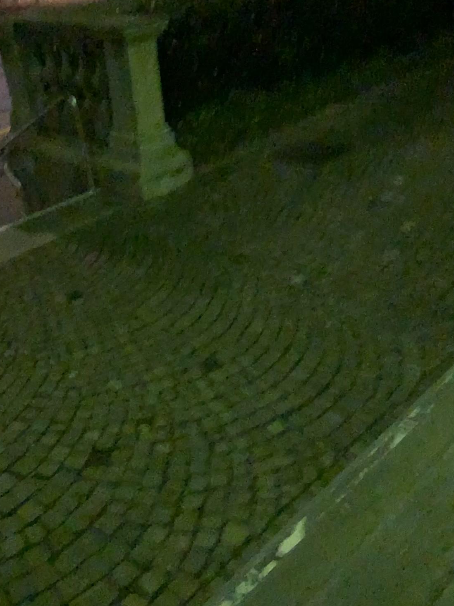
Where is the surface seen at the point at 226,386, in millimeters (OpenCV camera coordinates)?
(-3, 427, 3362)

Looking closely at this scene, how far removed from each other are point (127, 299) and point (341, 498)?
225cm

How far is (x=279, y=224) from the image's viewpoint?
4794 mm

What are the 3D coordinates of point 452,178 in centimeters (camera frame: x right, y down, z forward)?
(171, -94, 506)

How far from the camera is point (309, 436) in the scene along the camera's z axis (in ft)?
9.84

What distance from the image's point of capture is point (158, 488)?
9.20ft

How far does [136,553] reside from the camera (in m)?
2.51

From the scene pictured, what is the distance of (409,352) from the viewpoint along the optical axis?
11.5 feet

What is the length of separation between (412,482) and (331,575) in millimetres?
523

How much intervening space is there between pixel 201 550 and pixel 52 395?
136cm

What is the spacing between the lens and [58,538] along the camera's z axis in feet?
8.55

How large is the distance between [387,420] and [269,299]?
4.41ft

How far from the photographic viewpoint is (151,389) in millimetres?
3419

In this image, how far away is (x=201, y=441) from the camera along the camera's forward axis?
9.90 ft

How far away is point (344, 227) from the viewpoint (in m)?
4.64

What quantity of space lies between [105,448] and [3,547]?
2.12 ft

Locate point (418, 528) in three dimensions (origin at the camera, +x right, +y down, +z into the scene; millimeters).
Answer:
(624, 737, 2154)

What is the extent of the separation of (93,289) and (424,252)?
2.23m
